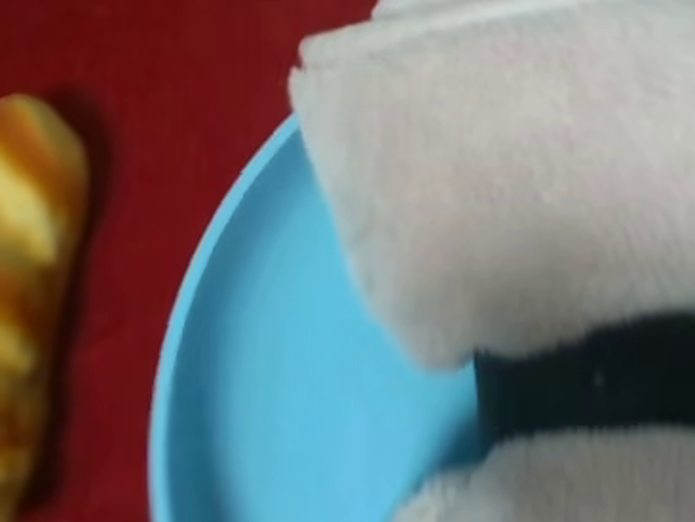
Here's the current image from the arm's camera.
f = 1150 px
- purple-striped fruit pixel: not in the image
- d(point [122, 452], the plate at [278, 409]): 4.0 cm
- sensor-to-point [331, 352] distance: 23.6 cm
